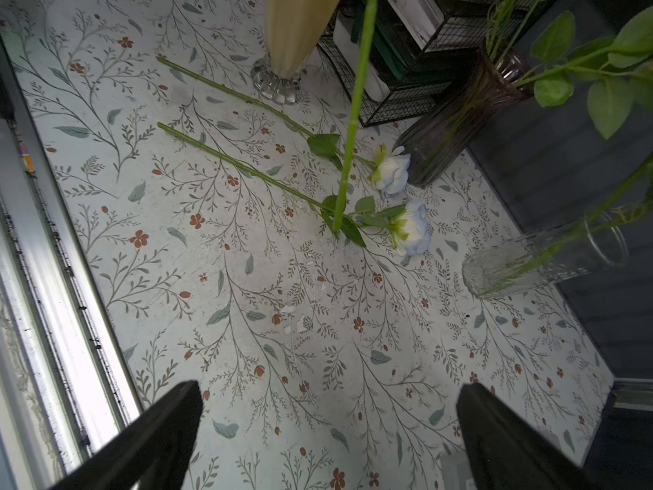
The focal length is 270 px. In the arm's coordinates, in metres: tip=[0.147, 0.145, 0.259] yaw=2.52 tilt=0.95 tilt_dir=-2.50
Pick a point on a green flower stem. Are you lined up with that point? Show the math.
Green flower stem: at (183, 136)
Where the gripper would land if it went straight down: (246, 380)
Offset right in the picture ≈ -0.120 m
Offset up in the picture ≈ 0.273 m
Picture right, in the arm's axes = (cos(yaw), sin(yaw)) = (cos(2.52), sin(2.52)) = (-0.813, 0.582)
Picture up, in the arm's axes = (-sin(yaw), cos(yaw)) = (-0.582, -0.813)
Move = offset right × picture right + offset up × picture up = -0.120 × (-0.813, 0.582) + 0.273 × (-0.582, -0.813) = (-0.061, -0.292) m
Goal = tip + move = (0.147, 0.145) + (-0.061, -0.292) = (0.086, -0.147) m
Length of the move = √((-0.061)² + (-0.292)²) = 0.298 m
Lined up (within 0.02 m)? 0.298 ≥ 0.02, so no
